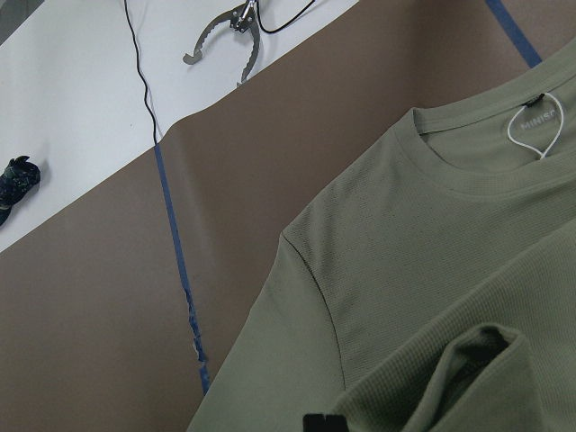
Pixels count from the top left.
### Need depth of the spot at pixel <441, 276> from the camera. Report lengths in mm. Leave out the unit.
336

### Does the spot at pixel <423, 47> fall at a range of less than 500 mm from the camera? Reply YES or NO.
YES

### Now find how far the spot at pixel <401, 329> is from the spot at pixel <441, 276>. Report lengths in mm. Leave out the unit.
55

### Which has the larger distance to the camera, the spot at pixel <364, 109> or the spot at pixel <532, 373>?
spot at pixel <364, 109>

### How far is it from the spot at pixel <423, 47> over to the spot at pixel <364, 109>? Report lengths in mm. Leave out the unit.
77

